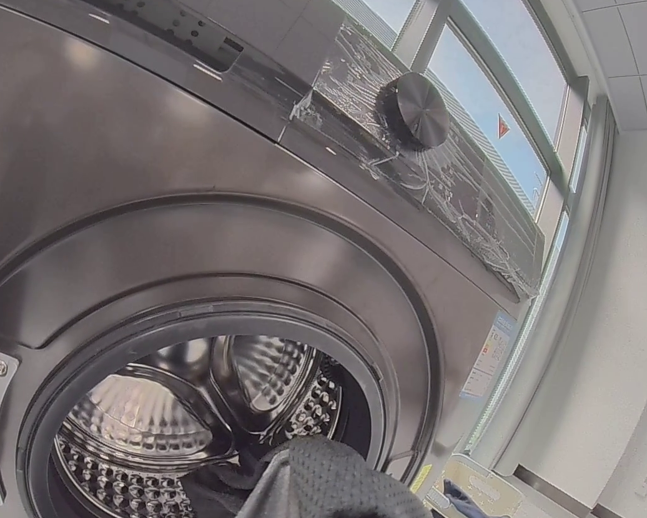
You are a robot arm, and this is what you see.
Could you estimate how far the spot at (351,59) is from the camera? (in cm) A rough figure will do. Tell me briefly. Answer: The distance between the lens and the spot at (351,59) is 20 cm.
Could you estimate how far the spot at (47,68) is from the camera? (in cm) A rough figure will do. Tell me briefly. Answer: The distance between the lens and the spot at (47,68) is 12 cm.
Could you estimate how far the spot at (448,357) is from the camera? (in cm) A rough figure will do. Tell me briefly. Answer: The distance between the lens and the spot at (448,357) is 31 cm.
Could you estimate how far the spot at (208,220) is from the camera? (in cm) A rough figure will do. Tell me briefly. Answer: The distance between the lens and the spot at (208,220) is 19 cm.
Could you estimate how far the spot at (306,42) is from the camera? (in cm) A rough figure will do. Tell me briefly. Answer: The distance between the lens and the spot at (306,42) is 18 cm.
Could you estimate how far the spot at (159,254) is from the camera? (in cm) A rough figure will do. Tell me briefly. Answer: The distance between the lens and the spot at (159,254) is 18 cm.
